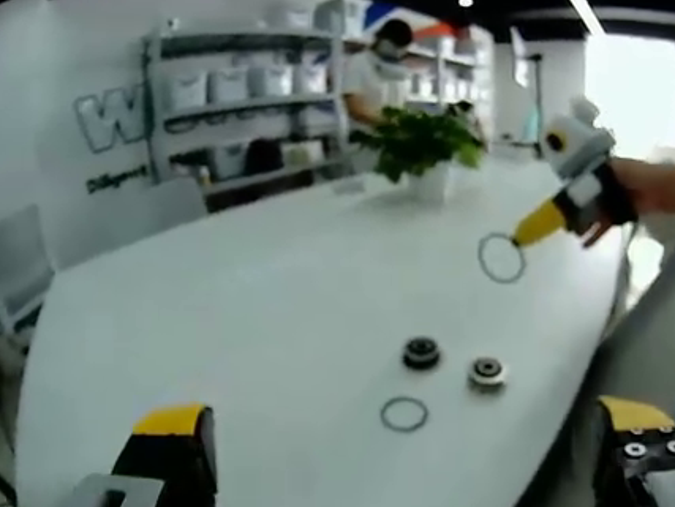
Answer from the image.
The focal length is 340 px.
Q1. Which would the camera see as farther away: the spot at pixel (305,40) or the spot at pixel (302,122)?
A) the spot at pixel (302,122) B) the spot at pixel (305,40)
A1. A

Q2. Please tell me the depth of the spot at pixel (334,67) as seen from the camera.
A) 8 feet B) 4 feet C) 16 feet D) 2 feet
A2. A

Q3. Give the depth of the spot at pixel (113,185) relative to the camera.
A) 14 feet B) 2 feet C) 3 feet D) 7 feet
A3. D

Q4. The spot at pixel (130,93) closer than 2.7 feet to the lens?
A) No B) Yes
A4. A

